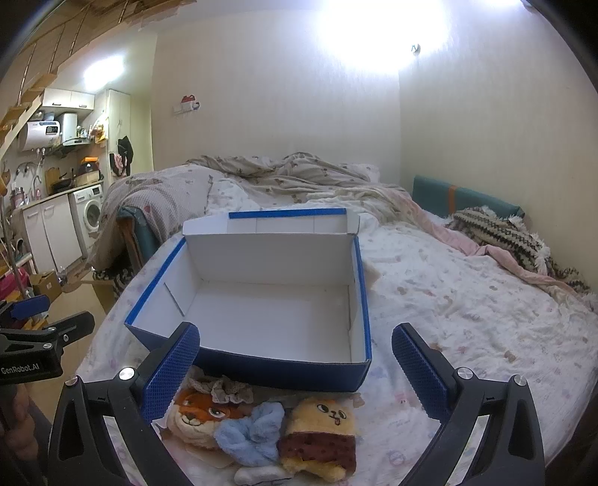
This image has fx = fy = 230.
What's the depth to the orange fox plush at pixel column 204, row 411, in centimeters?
The orange fox plush at pixel column 204, row 411 appears at a camera distance of 21.0 centimeters.

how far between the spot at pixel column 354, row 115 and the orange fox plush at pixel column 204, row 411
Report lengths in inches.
The Euclidean distance from the spot at pixel column 354, row 115 to the orange fox plush at pixel column 204, row 411 measures 77.0 inches.

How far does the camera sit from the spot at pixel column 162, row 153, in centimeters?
In this image, the depth of the spot at pixel column 162, row 153 is roughly 151.4 centimeters.

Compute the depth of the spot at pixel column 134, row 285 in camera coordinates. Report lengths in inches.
The estimated depth of the spot at pixel column 134, row 285 from the camera is 18.9 inches.

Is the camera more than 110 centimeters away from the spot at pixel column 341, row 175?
yes

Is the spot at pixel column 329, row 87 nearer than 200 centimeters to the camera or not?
yes

